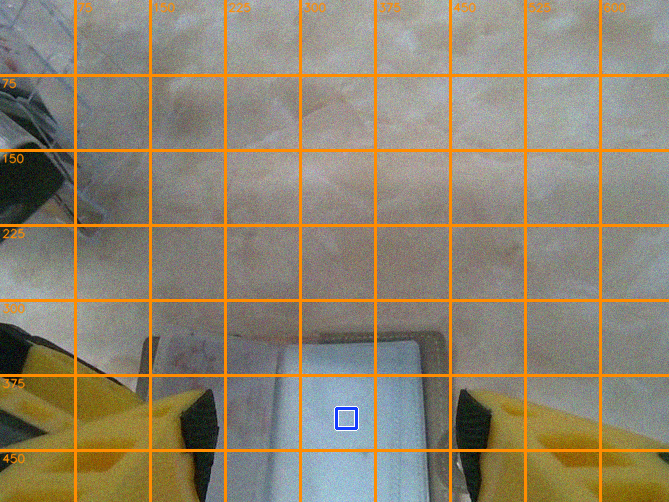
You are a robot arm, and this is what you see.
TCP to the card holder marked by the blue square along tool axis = 6.0 cm
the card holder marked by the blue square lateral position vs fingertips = right: 0.5 cm
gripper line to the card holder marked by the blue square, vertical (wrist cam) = down: 6.8 cm
